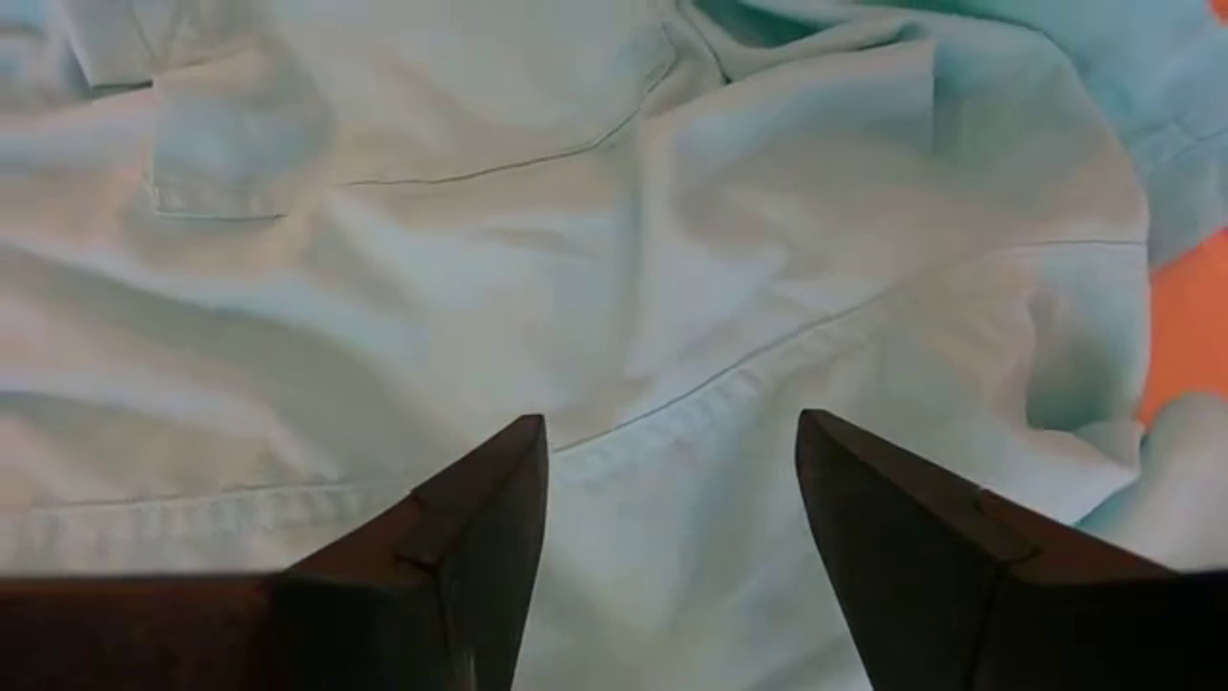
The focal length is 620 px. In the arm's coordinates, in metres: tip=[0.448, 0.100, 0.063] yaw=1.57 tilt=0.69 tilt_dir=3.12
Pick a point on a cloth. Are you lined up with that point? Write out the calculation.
Cloth: pixel (480, 160)
Where the gripper would land if lowered vertically: (647, 493)
Error right in the picture ≈ -0.053 m
Error up in the picture ≈ 0.104 m
Picture right, in the arm's axes = (cos(yaw), sin(yaw)) = (cos(1.57), sin(1.57)) = (0.001, 1.000)
Picture up, in the arm's axes = (-sin(yaw), cos(yaw)) = (-1.000, 0.001)
Move = error right · picture right + error up · picture up = -0.053 · (0.001, 1.000) + 0.104 · (-1.000, 0.001) = (-0.104, -0.053) m
New position = tip + move = (0.448, 0.100) + (-0.104, -0.053) = (0.344, 0.047) m
Distance to move = √((-0.104)² + (-0.053)²) = 0.117 m
Lined up (within 0.02 m)? 0.117 ≥ 0.02, so no
